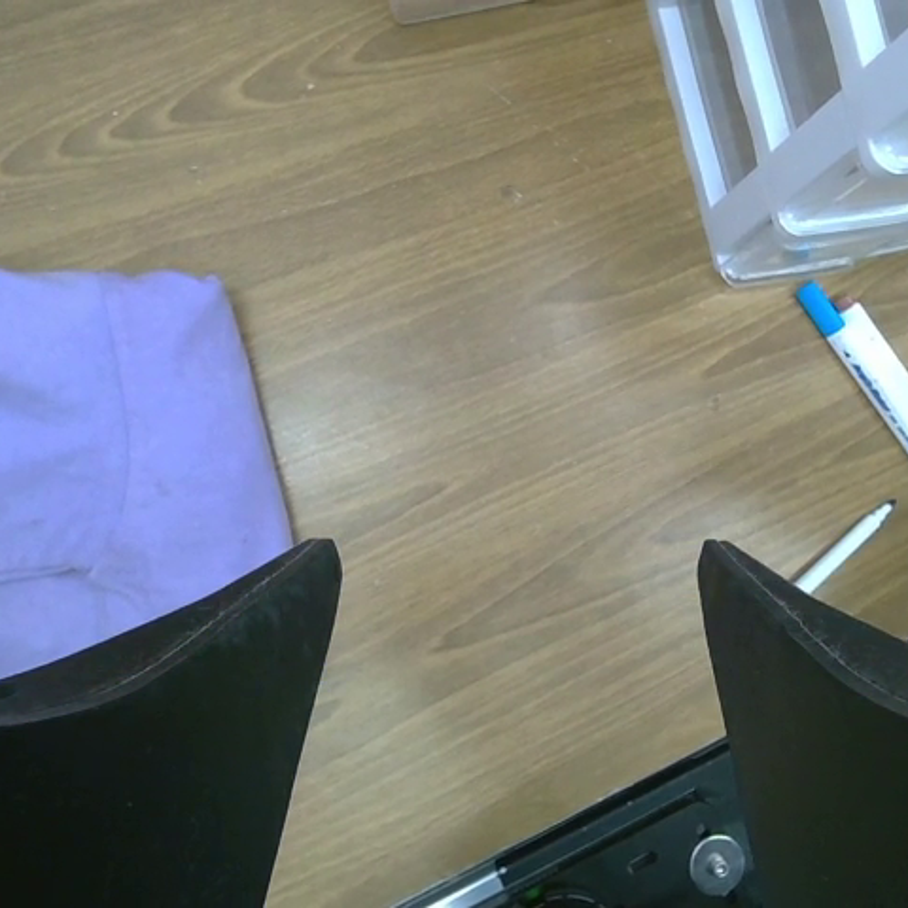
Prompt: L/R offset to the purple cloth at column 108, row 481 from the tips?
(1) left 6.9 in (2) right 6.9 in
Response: (1) left 6.9 in

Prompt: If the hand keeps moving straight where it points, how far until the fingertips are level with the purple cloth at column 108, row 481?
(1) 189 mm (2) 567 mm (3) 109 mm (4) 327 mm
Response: (3) 109 mm

